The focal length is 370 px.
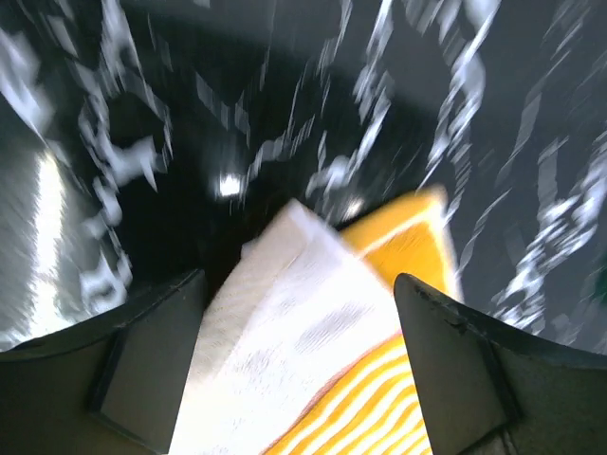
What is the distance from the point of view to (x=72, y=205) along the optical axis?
130mm

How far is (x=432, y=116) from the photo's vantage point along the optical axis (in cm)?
17.3

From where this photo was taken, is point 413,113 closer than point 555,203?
Yes

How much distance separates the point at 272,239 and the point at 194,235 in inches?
1.25

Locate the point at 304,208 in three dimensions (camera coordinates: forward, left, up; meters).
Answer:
(0.165, 0.000, 0.010)

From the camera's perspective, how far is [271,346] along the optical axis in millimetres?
165

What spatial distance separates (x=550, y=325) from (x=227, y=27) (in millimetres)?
292

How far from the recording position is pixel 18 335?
0.138 metres

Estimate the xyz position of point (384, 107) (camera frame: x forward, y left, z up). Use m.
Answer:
(0.163, -0.035, 0.055)

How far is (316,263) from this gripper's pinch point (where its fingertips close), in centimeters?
1.3

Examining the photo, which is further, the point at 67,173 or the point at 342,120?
the point at 342,120

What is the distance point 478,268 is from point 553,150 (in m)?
0.080

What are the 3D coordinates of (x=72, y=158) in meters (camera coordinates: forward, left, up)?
(0.126, 0.080, 0.025)

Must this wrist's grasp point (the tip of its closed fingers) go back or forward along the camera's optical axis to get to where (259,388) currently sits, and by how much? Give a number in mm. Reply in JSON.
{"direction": "forward", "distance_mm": 23}

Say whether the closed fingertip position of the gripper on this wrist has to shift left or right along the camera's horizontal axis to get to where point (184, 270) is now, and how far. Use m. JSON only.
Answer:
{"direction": "left", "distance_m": 0.048}

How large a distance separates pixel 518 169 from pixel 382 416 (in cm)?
16.1

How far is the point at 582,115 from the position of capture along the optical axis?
8.30 inches

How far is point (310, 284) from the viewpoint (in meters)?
0.161

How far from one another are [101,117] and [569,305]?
1.052 ft

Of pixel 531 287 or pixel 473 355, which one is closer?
pixel 473 355

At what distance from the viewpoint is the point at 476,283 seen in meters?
0.226

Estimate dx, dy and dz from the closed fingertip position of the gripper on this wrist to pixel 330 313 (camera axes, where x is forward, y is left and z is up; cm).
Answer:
(2.2, -1.4, -1.9)

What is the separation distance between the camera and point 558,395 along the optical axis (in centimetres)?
5.4

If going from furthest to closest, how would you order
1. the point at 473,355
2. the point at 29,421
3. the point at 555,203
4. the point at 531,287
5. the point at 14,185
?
the point at 531,287, the point at 555,203, the point at 14,185, the point at 473,355, the point at 29,421

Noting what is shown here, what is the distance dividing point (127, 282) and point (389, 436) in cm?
18.0

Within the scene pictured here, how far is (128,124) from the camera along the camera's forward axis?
0.421ft

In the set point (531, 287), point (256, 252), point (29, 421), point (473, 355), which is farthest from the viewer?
point (531, 287)
